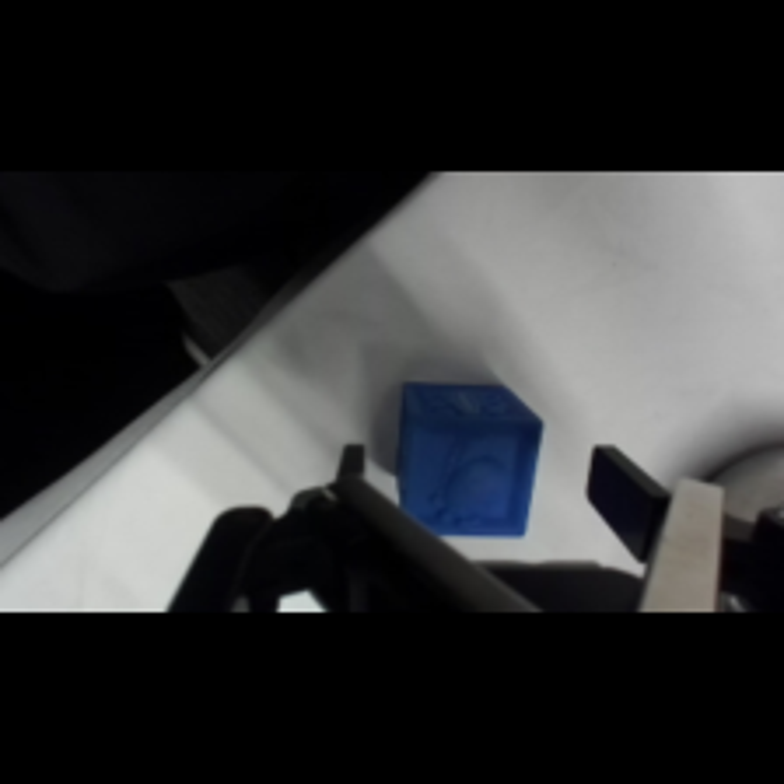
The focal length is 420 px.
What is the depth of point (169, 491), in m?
0.229
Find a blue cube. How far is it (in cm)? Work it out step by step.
Pixel: (470, 456)
Opposite edges: (400, 462), (533, 462)
Size in pixels = 533 − 400 = 133 px
True size ≈ 5.6 cm
Depth = focal length × true size / size in pixels = 420 × 5.6 / 133 = 17.7 cm
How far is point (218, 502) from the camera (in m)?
0.232
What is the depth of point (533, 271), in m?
0.203
